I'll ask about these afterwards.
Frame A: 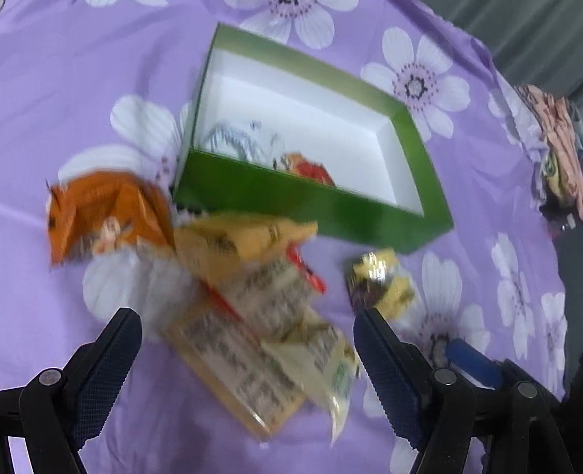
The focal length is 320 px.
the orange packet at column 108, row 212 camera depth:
18.0 cm.
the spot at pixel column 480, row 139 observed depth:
57.9 cm.
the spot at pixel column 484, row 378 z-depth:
19.9 cm.
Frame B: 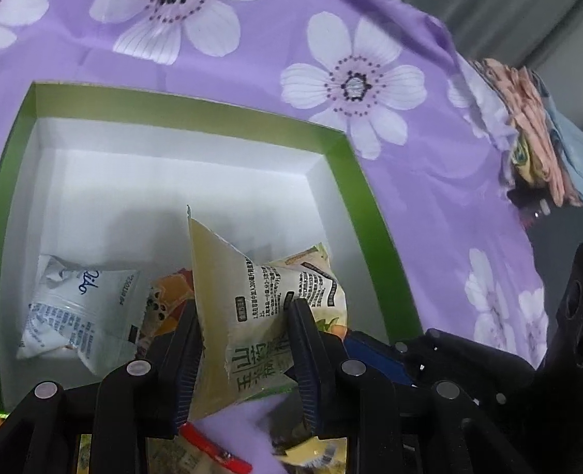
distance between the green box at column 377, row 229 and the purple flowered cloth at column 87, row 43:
40.2 cm.
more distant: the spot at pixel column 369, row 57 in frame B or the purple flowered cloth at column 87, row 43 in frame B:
The spot at pixel column 369, row 57 in frame B.
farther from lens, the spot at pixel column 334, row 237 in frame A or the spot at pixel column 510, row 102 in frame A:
The spot at pixel column 510, row 102 in frame A.
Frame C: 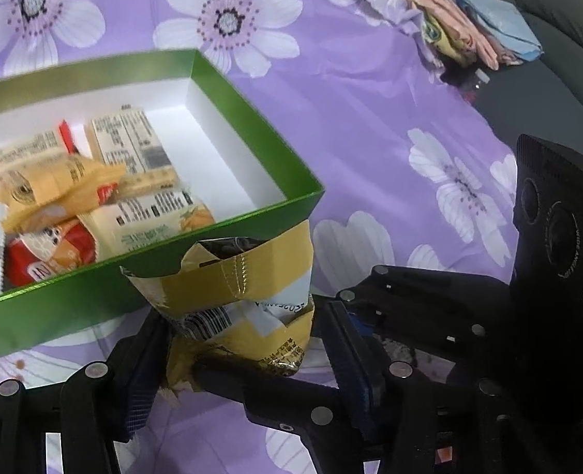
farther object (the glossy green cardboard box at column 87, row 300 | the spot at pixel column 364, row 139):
The spot at pixel column 364, row 139.
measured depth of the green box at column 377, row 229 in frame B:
25.8 cm.
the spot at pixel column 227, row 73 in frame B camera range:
38.2 cm.
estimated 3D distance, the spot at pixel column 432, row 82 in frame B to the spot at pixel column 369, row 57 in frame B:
13.0 cm.
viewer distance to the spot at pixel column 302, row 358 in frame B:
8.8 cm.
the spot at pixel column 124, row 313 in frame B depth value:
15.2 cm.
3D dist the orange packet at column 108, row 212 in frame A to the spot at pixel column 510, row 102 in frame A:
76.0 cm.
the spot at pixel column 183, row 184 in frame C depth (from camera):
24.5 cm.
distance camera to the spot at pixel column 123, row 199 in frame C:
18.9 cm.
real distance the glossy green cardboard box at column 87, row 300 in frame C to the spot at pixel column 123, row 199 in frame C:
8.1 cm.
